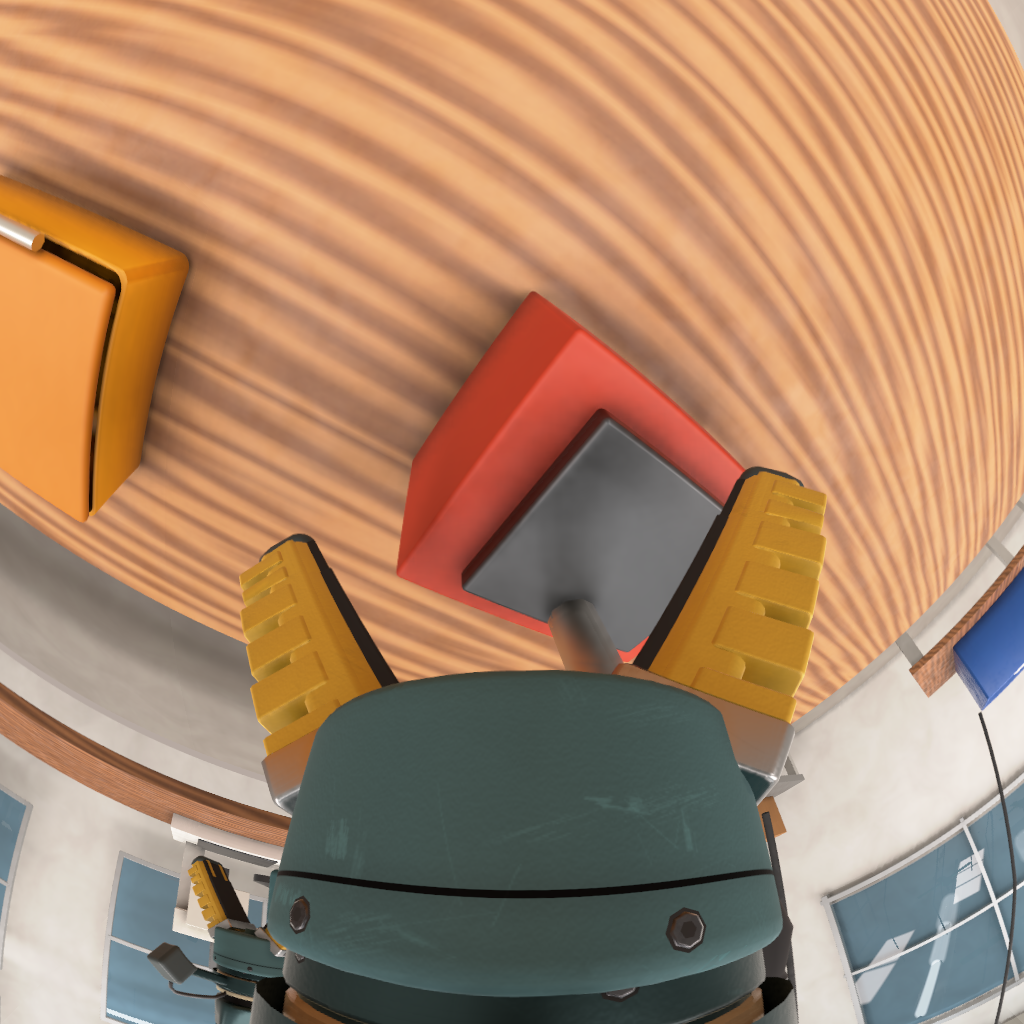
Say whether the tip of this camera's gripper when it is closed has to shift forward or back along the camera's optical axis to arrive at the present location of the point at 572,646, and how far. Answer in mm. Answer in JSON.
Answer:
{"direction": "forward", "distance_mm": 29}

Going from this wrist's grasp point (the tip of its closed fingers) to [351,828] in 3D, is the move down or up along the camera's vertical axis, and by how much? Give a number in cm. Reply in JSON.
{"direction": "down", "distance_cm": 2.1}

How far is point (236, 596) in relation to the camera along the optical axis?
279mm

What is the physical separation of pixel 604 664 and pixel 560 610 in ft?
0.105

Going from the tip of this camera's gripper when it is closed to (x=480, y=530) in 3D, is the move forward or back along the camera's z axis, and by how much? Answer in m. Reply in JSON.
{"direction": "forward", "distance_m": 0.036}

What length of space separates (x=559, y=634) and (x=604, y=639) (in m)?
0.017

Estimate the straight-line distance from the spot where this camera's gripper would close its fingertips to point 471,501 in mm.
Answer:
36

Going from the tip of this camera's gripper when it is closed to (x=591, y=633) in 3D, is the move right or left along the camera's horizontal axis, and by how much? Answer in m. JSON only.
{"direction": "right", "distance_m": 0.024}

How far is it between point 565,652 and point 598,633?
0.013 meters

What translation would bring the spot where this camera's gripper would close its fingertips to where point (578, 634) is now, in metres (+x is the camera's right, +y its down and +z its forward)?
(0.020, 0.033, 0.031)

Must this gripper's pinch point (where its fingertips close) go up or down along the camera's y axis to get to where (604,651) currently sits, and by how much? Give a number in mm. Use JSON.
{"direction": "down", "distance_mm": 37}

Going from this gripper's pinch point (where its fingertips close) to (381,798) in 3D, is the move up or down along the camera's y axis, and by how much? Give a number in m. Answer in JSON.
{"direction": "down", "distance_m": 0.018}

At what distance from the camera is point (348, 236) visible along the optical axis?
163 millimetres

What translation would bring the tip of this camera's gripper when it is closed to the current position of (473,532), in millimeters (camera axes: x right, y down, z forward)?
(-17, -2, 36)

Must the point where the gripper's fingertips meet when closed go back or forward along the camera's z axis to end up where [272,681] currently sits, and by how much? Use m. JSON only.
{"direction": "back", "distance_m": 0.049}

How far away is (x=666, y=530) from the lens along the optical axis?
15.0 cm

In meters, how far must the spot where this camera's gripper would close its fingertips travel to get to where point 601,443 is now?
0.039

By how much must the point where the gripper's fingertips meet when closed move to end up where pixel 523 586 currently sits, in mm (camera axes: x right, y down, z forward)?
(1, 17, 40)

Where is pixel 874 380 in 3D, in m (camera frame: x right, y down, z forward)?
(0.257, -0.093, 0.230)

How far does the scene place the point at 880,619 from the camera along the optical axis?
431mm
